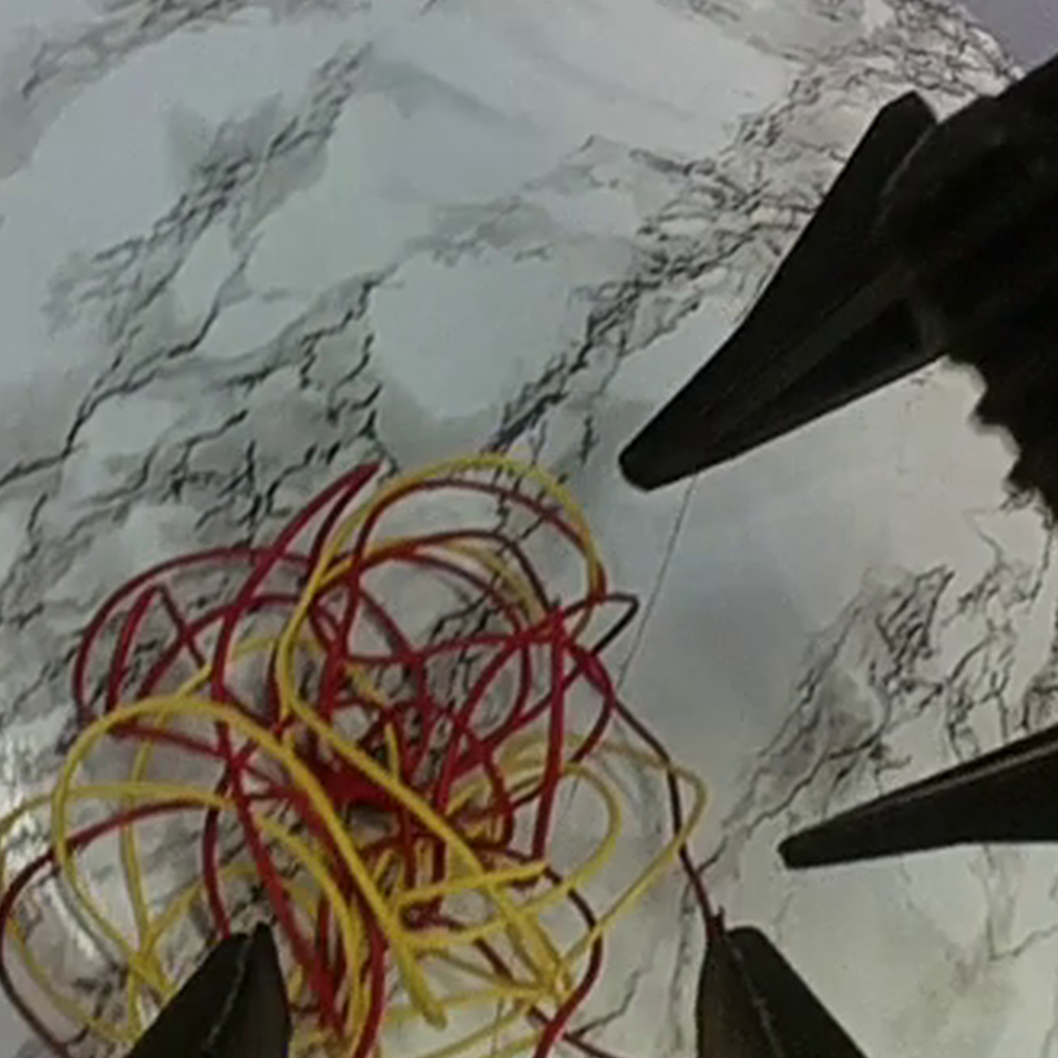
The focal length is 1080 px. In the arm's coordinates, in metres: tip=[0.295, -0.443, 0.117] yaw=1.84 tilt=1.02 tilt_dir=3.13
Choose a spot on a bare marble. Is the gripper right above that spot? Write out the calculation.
Bare marble: pixel (36, 110)
Spot straight below the gripper: (263, 986)
Error right in the image ≈ -0.074 m
Error up in the image ≈ 0.191 m
Image right, in the arm's axes = (cos(yaw), sin(yaw)) = (cos(1.84), sin(1.84)) = (-0.266, 0.964)
Image up, in the arm's axes = (-sin(yaw), cos(yaw)) = (-0.964, -0.266)
Move = error right × image right + error up × image up = -0.074 × (-0.266, 0.964) + 0.191 × (-0.964, -0.266) = (-0.164, -0.122) m
New position = tip + move = (0.295, -0.443) + (-0.164, -0.122) = (0.131, -0.565) m
Length of the move = √((-0.164)² + (-0.122)²) = 0.204 m
Lined up (within 0.02 m)? 0.204 ≥ 0.02, so no
